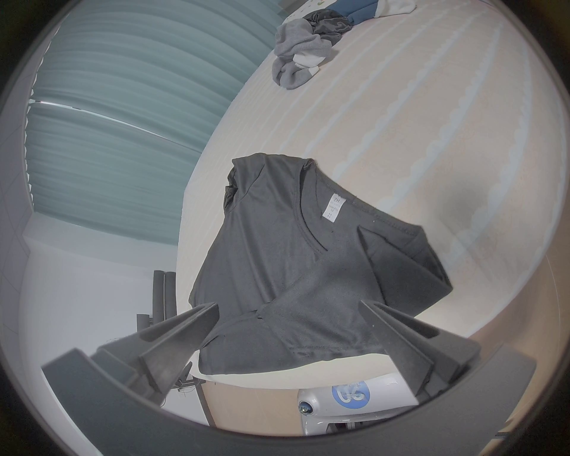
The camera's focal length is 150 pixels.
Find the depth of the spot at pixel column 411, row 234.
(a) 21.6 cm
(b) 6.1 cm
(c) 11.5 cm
(c)
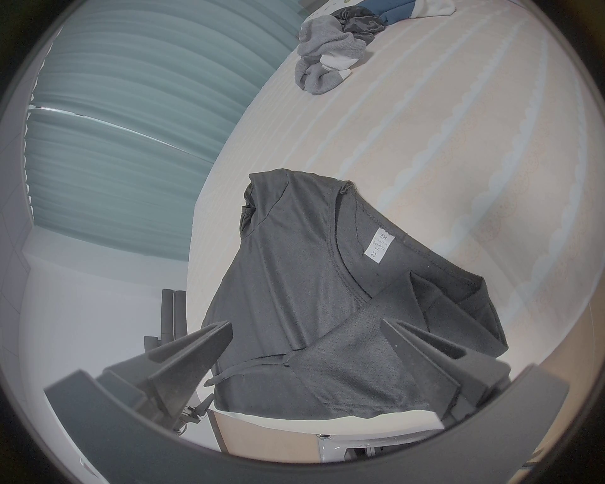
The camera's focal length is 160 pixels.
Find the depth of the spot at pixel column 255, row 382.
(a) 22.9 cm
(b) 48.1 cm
(a)
